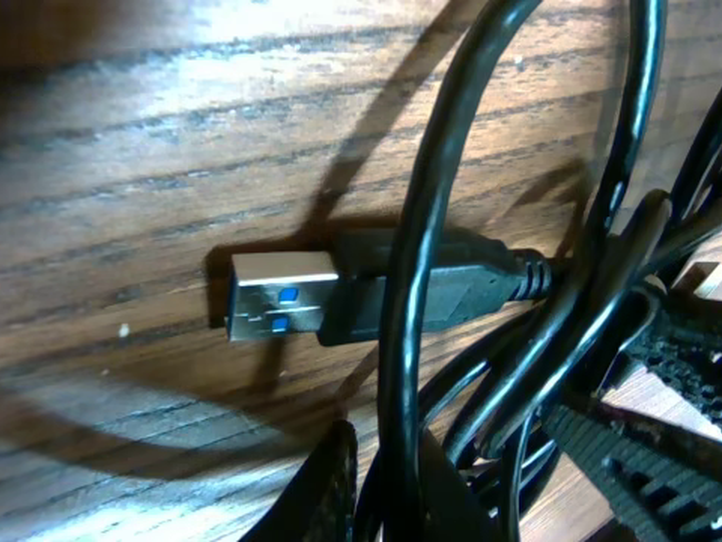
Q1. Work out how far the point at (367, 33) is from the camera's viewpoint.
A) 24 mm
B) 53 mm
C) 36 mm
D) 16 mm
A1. B

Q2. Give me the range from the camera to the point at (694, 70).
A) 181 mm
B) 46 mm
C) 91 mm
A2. C

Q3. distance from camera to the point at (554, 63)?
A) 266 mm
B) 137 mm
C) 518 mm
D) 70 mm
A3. D

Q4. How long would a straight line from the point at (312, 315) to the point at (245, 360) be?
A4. 14 mm

